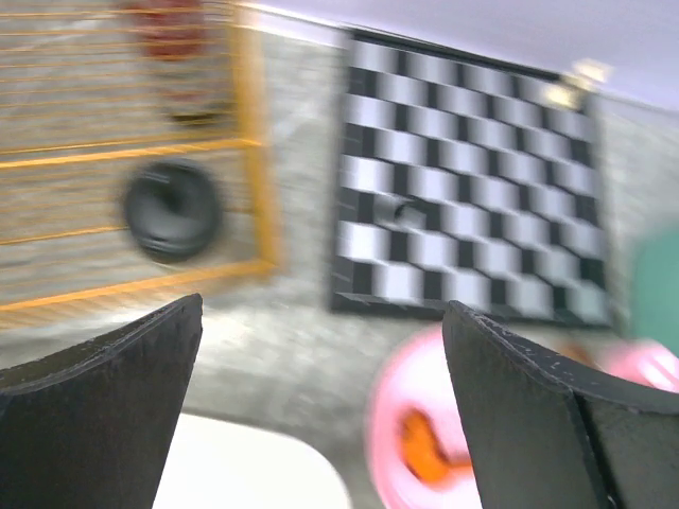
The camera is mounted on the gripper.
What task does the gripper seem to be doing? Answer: The gripper seems to be open above a table of objects, perhaps about to pick something up, but the exact task isn't clear.
How far should you strafe to line up with the basket at 127,159 (cm)? Answer: Left 19.7cm
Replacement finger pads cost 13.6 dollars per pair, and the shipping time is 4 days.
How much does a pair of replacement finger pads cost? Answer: A pair of replacement finger pads costs 13.6 dollars.
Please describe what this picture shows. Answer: A blurry view from between two dark gripper fingers shows a grey surface with a black and white checkered board, an orange wire rack, a pink dish with an orange item in it, and a white object at the bottom.
Which way, and how far, should the hand shift sideways to be centered on the chessboard at 477,228 (cm)? Answer: Right 14.7cm
